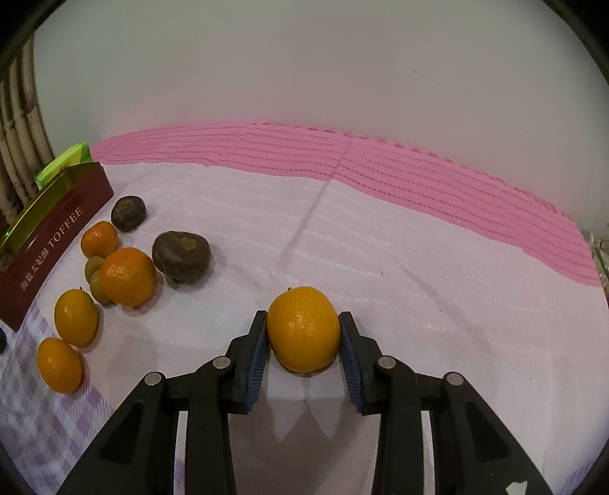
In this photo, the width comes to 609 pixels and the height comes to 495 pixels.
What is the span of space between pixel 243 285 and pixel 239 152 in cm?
20.1

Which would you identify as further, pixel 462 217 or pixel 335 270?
pixel 462 217

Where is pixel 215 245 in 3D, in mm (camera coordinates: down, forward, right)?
(-9, 168, -66)

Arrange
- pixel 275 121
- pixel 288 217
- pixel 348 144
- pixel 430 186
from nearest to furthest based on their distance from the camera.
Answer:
pixel 288 217, pixel 430 186, pixel 348 144, pixel 275 121

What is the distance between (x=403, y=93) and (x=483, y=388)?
0.339 metres

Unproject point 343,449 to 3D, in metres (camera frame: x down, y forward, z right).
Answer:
(0.093, 0.084, 0.020)

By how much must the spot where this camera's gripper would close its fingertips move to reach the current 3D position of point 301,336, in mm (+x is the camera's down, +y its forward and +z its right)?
(-5, -37, -2)

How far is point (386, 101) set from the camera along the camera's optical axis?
0.843 ft

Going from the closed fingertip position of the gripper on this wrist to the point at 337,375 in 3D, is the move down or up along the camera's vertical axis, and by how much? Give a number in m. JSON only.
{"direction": "down", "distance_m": 0.024}

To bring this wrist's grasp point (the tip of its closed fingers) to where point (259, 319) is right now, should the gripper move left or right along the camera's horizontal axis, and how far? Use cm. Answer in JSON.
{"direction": "left", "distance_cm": 2.2}

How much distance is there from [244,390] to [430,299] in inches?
5.06

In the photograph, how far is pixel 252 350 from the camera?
0.085 metres

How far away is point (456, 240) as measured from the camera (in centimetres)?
17.8

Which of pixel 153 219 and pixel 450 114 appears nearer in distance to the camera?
pixel 153 219

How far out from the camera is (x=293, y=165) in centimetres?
24.4

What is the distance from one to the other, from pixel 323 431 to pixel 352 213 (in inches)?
6.37

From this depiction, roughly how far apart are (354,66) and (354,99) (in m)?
0.051

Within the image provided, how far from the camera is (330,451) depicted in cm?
8.4

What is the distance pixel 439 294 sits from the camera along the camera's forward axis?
14.2cm

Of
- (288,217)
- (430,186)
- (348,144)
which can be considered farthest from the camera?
(348,144)

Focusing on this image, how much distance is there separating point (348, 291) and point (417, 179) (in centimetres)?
17.6

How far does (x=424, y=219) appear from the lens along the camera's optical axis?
194 mm

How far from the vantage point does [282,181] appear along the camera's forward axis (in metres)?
0.224

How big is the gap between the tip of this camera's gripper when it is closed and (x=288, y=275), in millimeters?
34

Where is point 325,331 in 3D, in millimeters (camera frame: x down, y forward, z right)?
(30, 94, 9)

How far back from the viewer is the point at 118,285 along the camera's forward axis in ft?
0.359

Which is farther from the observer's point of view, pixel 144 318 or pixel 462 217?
pixel 462 217
